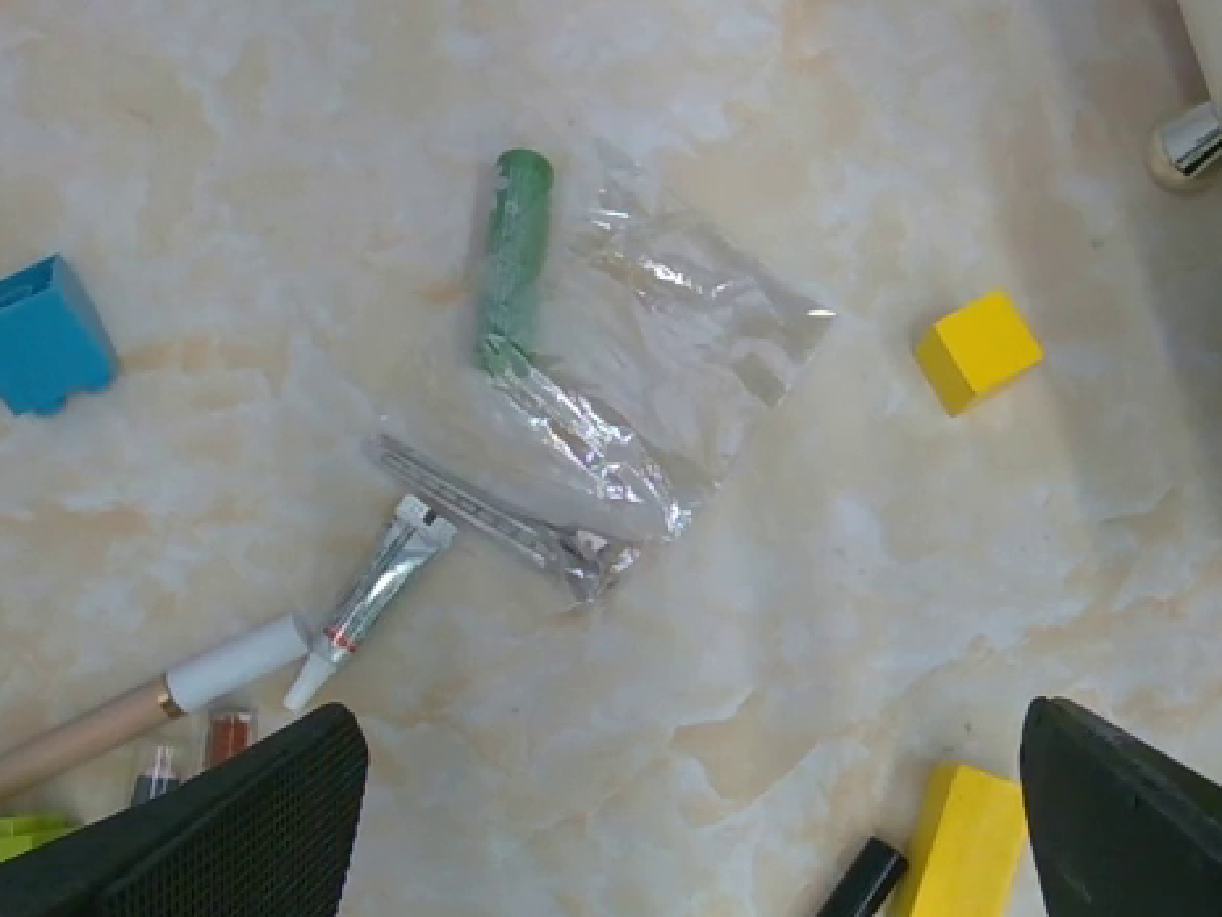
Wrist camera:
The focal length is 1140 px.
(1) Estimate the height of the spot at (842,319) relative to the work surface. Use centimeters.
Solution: Its height is 0.0cm.
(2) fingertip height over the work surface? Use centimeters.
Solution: The tips are 19.2cm up.
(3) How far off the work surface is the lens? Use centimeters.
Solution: It's 34.2cm up.
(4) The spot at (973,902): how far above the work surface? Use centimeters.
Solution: It's 2.3cm up.
